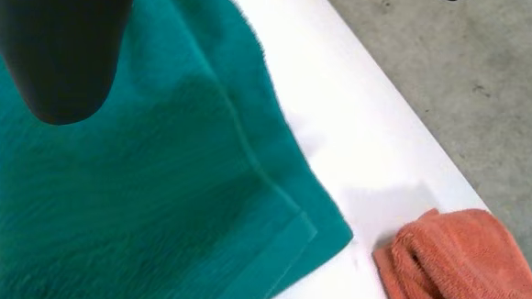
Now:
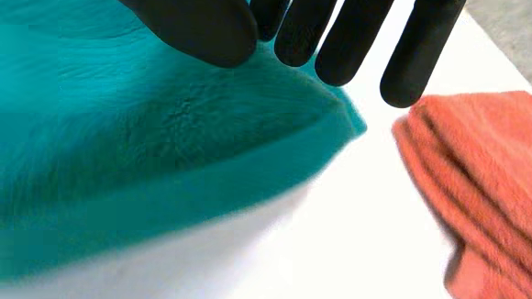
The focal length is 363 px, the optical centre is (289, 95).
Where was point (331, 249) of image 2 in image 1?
out of view
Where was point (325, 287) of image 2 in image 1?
out of view
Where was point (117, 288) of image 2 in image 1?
out of view
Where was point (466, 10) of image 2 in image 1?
[420, 117]
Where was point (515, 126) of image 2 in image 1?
[484, 252]
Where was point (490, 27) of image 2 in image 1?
[441, 136]
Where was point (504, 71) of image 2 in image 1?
[456, 180]
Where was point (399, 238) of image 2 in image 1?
out of view
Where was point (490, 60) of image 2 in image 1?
[444, 168]
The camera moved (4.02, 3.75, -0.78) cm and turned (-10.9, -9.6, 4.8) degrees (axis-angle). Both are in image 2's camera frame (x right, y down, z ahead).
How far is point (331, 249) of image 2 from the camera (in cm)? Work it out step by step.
Match in image 1: out of view, so can't triangulate
Depth by eye ≈ 21.3 cm
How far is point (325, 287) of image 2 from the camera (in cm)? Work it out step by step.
Match in image 1: out of view, so can't triangulate
Depth by eye ≈ 20.0 cm
